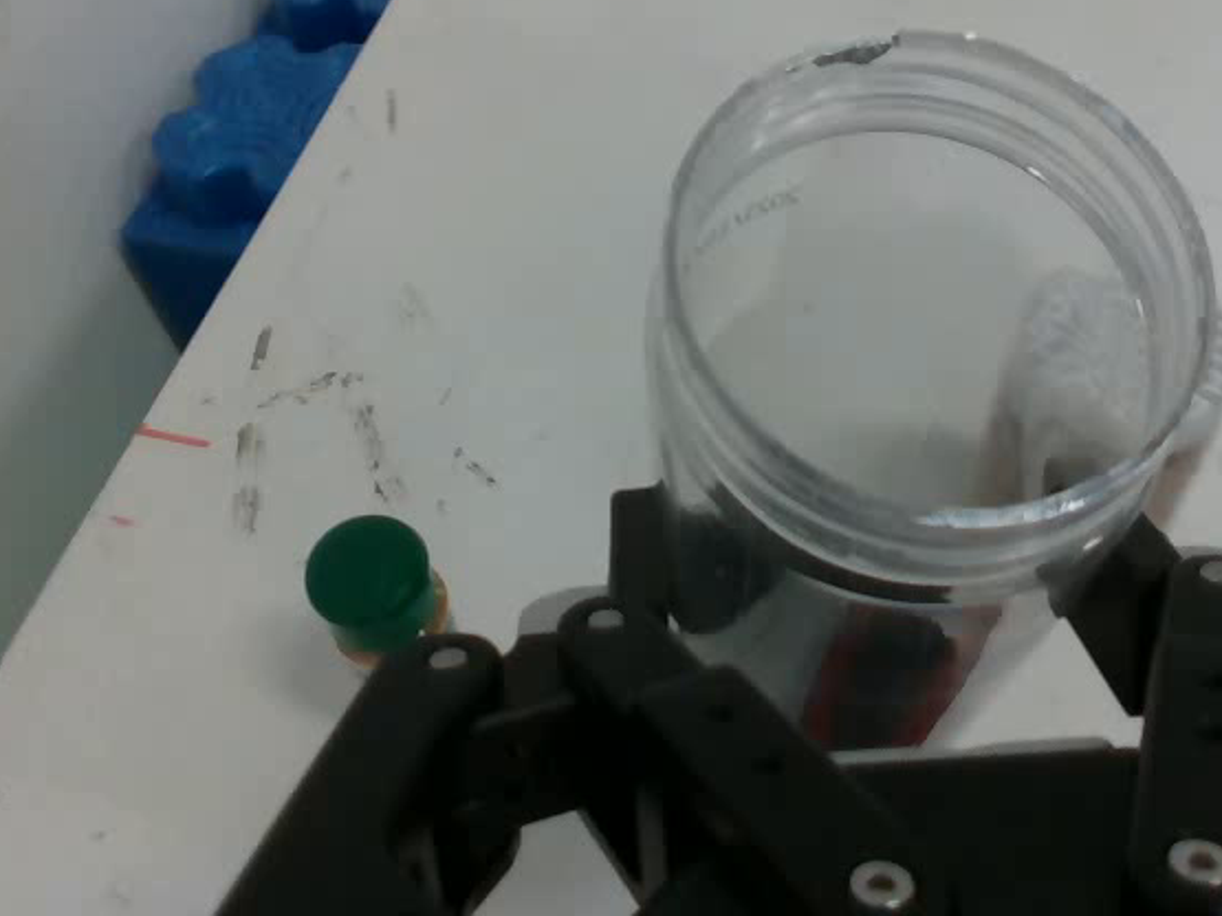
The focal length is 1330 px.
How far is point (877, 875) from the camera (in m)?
0.093
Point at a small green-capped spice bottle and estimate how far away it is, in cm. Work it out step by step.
Location: (373, 586)
Edge pixels: (320, 614), (427, 558)
Span in the image = sqrt((427 - 320)^2 + (614 - 558)^2) = 121 px
Actual span ≈ 3.4 cm
Distance = focal length * actual span / span in the image = 1330 * 3.4 / 121 = 37.4 cm
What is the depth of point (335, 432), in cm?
54.6
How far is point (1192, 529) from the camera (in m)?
0.492
